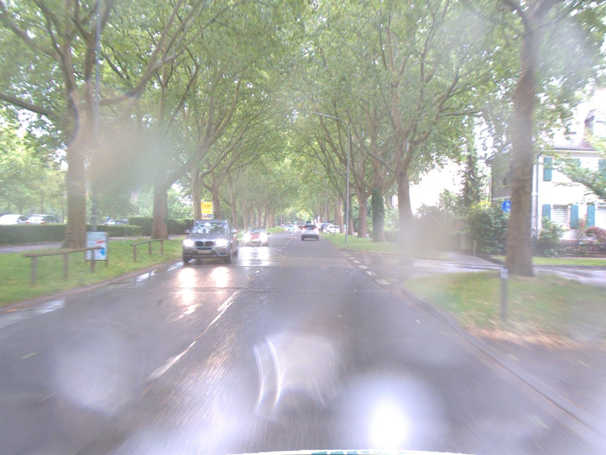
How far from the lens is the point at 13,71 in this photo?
105 ft

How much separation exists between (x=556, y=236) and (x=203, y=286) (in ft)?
93.5

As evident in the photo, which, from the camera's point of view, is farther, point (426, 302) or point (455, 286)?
point (455, 286)

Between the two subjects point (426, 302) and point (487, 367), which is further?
point (426, 302)

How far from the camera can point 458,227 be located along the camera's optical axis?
1756 inches

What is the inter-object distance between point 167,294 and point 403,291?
17.3ft

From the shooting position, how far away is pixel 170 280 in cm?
1674

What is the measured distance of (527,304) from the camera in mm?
10263

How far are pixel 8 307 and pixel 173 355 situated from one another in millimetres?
5432

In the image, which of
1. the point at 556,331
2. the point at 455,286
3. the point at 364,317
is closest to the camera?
the point at 556,331

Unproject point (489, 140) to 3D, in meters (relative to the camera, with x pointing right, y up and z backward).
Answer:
(10.92, 4.87, -35.37)

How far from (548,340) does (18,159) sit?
65.5m

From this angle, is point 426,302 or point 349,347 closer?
point 349,347

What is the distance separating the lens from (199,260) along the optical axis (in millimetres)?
23992

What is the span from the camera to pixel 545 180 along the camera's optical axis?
132 feet

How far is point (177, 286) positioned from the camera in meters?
14.5

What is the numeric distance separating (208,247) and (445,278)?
34.7 ft

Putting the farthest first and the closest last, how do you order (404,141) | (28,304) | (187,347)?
(404,141) > (28,304) > (187,347)

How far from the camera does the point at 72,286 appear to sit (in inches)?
575

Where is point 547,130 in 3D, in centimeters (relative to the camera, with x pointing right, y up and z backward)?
(1207, 457, -2970)

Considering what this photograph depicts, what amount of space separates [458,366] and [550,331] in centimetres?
242

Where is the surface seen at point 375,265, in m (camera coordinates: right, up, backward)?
(2.74, -1.37, -23.13)

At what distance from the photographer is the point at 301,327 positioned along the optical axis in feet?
29.8
